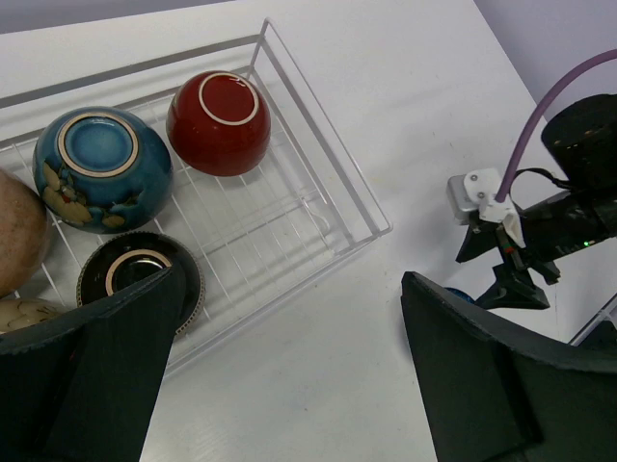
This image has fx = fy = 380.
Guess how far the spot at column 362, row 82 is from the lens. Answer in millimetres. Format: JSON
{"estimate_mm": 590}

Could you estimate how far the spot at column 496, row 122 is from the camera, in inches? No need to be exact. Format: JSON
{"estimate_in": 27}

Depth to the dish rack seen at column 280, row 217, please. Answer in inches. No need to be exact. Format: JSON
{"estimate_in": 19}

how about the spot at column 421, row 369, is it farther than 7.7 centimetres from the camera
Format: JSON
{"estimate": true}

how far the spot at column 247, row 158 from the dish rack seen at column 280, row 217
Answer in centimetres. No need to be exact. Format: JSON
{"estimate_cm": 10}

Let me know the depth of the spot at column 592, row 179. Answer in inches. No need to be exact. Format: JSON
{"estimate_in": 12}

